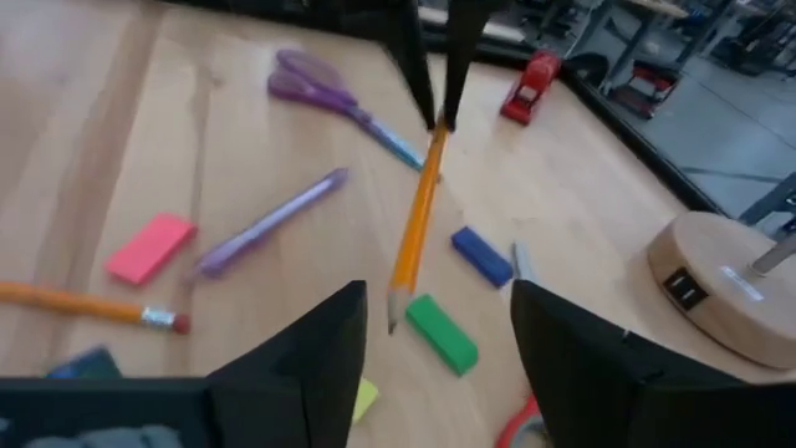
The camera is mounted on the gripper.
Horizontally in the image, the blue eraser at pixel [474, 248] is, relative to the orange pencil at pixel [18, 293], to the right.
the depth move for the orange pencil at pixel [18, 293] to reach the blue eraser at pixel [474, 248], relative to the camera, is farther
